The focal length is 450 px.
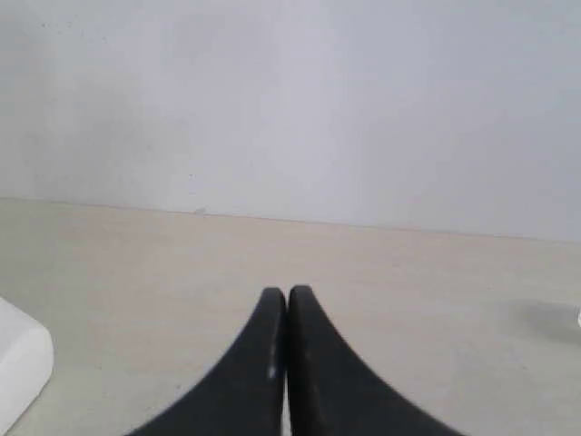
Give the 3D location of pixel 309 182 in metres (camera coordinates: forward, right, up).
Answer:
(0.704, 0.031, 0.028)

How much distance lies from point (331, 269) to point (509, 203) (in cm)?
30.6

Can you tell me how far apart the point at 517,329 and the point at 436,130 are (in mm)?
291

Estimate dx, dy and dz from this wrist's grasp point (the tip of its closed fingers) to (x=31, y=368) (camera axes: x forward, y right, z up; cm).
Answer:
(24.6, -20.9, -10.5)

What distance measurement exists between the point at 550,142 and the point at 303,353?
26.80 inches

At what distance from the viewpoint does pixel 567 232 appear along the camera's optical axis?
69.7 cm

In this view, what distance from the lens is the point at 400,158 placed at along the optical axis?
0.675 m

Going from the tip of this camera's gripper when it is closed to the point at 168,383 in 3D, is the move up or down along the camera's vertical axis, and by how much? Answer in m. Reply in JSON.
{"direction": "down", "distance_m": 0.132}

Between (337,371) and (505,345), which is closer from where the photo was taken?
(337,371)

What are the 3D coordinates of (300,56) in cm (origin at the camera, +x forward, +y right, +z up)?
(62.9, 1.6, 20.1)

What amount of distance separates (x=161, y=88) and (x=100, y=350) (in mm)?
386

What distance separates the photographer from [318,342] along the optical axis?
0.285 ft

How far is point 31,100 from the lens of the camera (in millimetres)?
694

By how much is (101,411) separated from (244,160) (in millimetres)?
414

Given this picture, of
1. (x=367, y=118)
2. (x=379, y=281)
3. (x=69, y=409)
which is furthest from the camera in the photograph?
(x=367, y=118)

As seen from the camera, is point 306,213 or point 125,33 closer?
point 125,33

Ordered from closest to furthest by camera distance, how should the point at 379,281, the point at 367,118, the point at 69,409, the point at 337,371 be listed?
the point at 337,371 < the point at 69,409 < the point at 379,281 < the point at 367,118

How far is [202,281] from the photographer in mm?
559

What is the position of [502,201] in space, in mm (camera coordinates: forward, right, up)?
(687, 325, -2)

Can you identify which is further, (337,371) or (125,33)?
(125,33)

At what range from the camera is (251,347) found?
85 millimetres

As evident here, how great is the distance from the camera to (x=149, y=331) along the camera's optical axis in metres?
0.466

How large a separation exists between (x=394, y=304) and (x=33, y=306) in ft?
1.336

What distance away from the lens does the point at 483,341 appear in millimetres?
476

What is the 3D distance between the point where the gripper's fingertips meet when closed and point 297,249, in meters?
0.526

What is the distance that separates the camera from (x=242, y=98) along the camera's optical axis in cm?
66.1

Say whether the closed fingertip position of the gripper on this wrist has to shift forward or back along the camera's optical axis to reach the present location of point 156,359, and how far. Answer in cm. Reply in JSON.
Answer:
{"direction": "forward", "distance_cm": 31.0}
